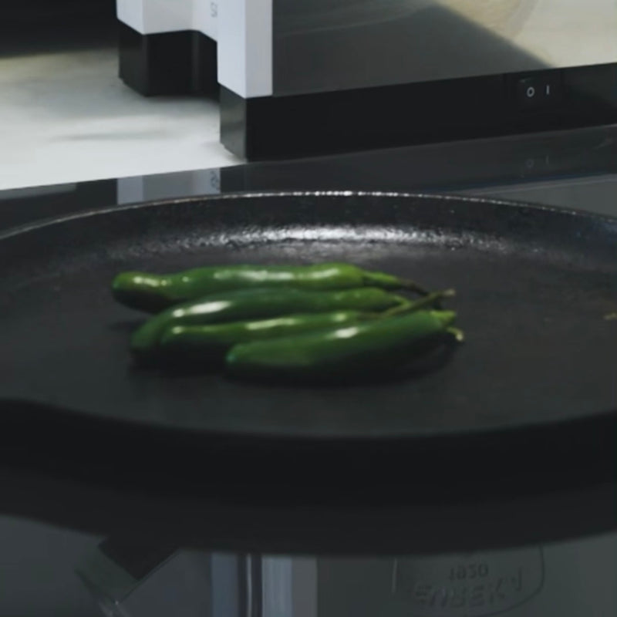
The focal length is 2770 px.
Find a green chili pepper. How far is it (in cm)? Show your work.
Position in the image: (244, 279)
Opposite edges: (112, 288), (422, 288)
Size in the image = 422 - 112 = 310 px
Physical size ≈ 11.0 cm
Distance from the camera = focal length · physical size / size in the image = 2770 · 11.0 / 310 = 98.3 cm
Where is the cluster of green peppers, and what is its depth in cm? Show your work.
Position in the image: (281, 318)
Opposite edges: (115, 297), (460, 334)
Size in the image = √((460 - 115)² + (334 - 297)²) = 347 px
Physical size ≈ 11.9 cm
Distance from the camera = focal length · physical size / size in the image = 2770 · 11.9 / 347 = 95.0 cm
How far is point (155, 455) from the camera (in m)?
0.89
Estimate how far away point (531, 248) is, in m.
1.07
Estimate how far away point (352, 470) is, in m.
0.88
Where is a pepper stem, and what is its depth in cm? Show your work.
Position in the image: (419, 303)
Opposite edges: (382, 315), (455, 291)
Size in the image = √((455 - 382)² + (315 - 291)²) = 77 px
Physical size ≈ 2.7 cm
Distance from the camera = focal length · physical size / size in the image = 2770 · 2.7 / 77 = 97.1 cm
